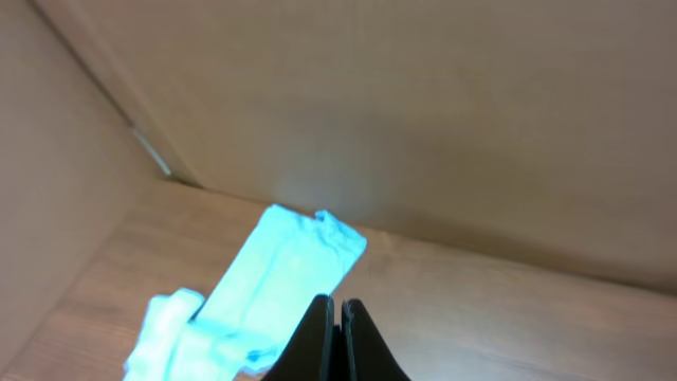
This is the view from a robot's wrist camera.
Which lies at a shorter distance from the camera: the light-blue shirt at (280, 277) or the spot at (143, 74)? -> The spot at (143, 74)
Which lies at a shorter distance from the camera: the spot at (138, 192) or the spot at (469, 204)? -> The spot at (469, 204)
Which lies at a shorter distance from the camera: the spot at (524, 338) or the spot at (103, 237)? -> The spot at (524, 338)
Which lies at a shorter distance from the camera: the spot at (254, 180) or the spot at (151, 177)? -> The spot at (254, 180)
